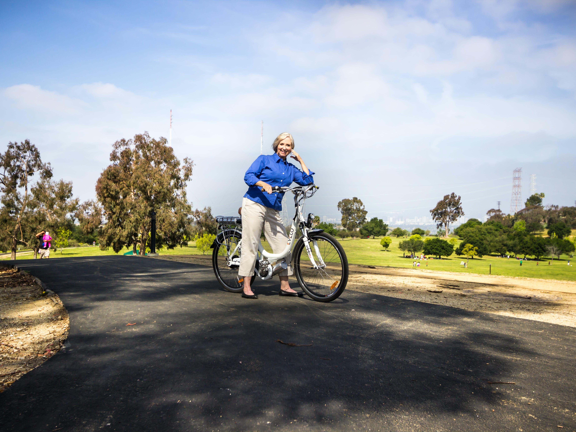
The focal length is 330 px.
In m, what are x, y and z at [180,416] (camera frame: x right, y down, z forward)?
(-0.49, 0.91, 1.49)

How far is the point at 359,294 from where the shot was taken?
424 centimetres

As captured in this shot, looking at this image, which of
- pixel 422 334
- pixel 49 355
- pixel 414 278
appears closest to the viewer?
pixel 49 355

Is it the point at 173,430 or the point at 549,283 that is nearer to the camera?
the point at 173,430

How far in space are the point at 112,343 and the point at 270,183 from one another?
2.30 meters

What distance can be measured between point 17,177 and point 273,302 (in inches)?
1930

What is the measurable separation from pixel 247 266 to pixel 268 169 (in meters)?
1.21

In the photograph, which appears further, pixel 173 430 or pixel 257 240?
pixel 257 240

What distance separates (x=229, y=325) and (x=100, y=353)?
99 centimetres

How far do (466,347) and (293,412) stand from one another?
1542 millimetres

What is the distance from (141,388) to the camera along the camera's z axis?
1.75 metres

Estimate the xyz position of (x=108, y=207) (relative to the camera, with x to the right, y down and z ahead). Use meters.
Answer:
(-17.82, -0.82, 32.27)

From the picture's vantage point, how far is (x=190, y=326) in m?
2.80

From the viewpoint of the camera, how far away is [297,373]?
1930mm

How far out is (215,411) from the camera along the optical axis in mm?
1523

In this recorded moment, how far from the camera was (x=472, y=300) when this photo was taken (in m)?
4.30

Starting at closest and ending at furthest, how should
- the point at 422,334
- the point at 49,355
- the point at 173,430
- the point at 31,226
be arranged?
the point at 173,430 < the point at 49,355 < the point at 422,334 < the point at 31,226

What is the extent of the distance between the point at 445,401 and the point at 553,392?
646 millimetres

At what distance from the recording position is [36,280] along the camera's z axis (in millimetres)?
5407

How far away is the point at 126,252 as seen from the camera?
47.3 meters

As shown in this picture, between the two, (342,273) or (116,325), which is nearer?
(116,325)

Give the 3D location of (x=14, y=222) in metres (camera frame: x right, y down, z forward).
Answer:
(-32.14, 0.74, 38.03)

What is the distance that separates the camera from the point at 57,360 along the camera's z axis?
211cm
